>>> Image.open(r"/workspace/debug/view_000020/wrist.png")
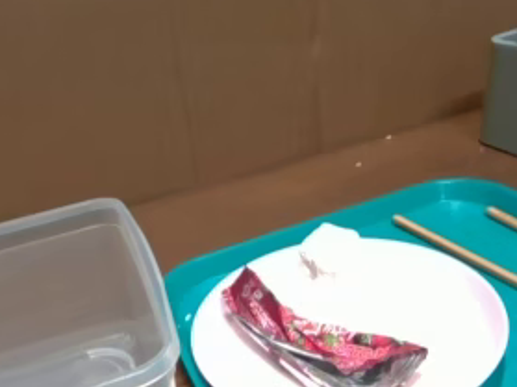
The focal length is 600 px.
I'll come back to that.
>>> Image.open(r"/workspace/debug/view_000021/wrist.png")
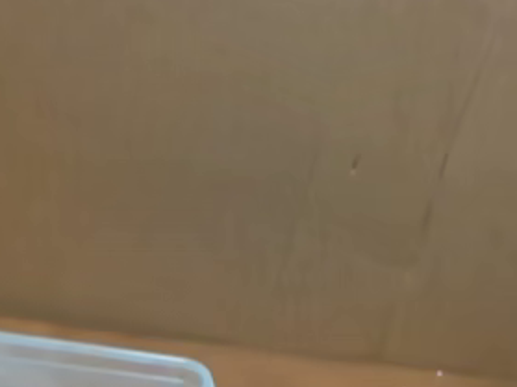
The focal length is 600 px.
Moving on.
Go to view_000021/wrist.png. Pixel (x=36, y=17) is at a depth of 21.8 inches.
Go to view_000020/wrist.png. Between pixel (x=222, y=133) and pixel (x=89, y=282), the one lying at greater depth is pixel (x=222, y=133).
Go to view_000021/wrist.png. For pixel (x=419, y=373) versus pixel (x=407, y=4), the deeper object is pixel (x=419, y=373).
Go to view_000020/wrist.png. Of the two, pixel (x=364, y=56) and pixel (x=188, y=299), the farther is pixel (x=364, y=56).
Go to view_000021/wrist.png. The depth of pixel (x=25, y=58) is 22.2 inches.
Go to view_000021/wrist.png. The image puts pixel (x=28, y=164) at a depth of 23.2 inches.
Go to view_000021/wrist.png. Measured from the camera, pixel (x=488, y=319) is 28.7 inches away.
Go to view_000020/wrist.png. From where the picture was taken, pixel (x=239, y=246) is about 18.6 inches away.
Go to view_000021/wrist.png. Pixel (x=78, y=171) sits 23.6 inches from the camera.
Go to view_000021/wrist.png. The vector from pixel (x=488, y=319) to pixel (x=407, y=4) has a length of 14.9 inches.
